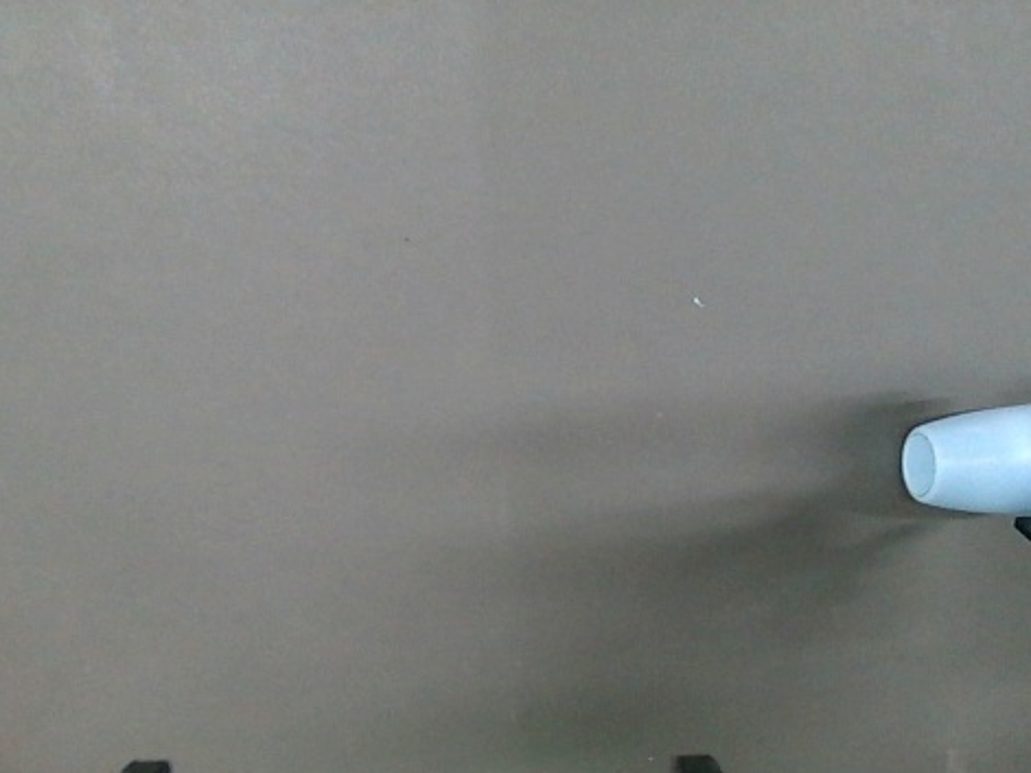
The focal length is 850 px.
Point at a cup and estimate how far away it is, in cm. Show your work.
Location: (988, 460)
Endpoints: (992, 408), (992, 513)
Apparent size = 513 - 408 = 105 px
Real size ≈ 6.4 cm
Depth = focal length * real size / apparent size = 850 * 6.4 / 105 = 51.8 cm
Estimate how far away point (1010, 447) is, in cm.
49.0
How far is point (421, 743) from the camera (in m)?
0.64
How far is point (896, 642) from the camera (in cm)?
64.7
